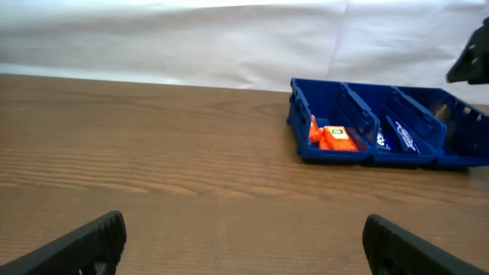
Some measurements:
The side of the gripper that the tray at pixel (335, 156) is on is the right.
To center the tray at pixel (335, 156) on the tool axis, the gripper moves 128 mm right and 115 mm down.
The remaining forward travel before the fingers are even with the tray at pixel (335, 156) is 256 mm.
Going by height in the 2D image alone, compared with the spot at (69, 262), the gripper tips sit higher.
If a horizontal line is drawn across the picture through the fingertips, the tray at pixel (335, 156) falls above it.
